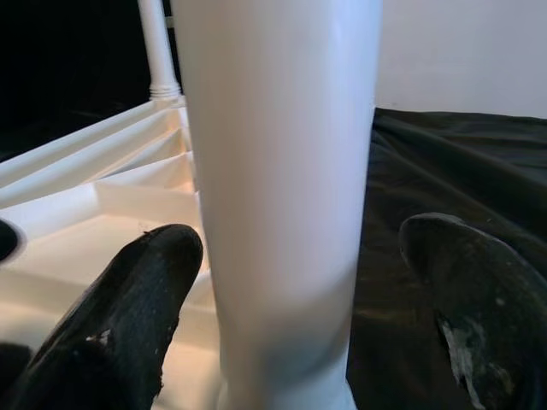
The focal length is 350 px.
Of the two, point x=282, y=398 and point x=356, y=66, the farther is point x=282, y=398.
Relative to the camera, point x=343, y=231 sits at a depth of 7.7 centimeters.
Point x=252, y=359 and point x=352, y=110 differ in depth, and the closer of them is point x=352, y=110.
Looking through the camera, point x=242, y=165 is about 6.9 centimeters away.
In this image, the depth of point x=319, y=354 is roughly 8.7 centimeters.
